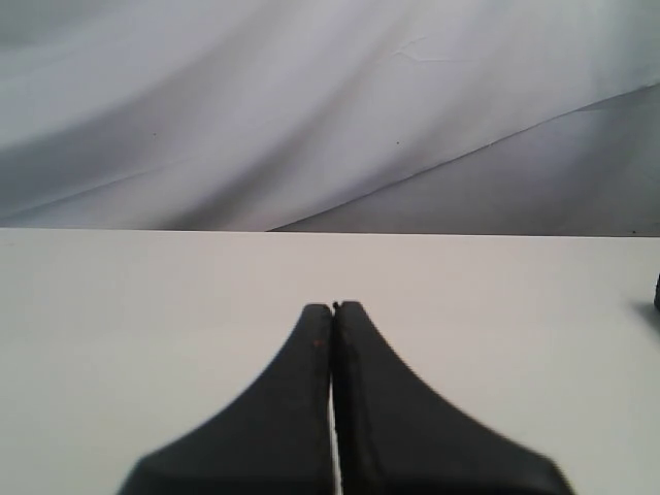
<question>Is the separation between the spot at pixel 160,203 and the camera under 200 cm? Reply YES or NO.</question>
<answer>YES</answer>
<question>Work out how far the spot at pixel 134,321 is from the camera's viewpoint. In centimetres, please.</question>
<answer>51.7 cm</answer>
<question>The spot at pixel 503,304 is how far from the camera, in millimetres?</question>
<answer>560 mm</answer>
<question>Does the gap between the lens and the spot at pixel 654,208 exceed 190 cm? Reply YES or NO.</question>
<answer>NO</answer>
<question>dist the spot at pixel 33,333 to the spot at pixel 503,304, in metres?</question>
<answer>0.481 m</answer>
